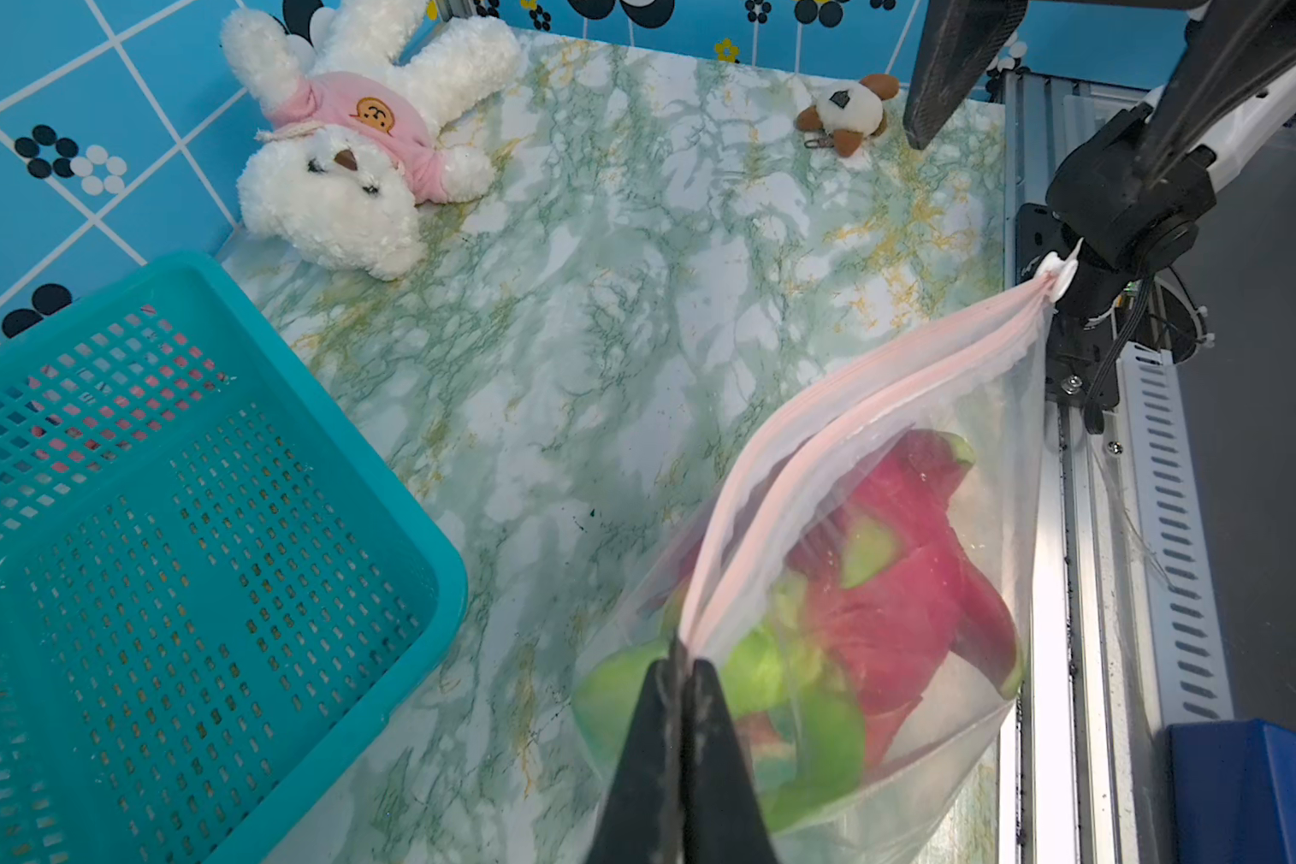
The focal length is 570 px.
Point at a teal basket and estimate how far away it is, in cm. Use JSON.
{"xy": [149, 590], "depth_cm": 39.1}
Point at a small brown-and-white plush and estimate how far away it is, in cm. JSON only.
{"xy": [850, 115], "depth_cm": 59.0}
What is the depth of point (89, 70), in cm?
44.7
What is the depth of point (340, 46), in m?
0.538
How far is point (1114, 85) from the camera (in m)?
0.645
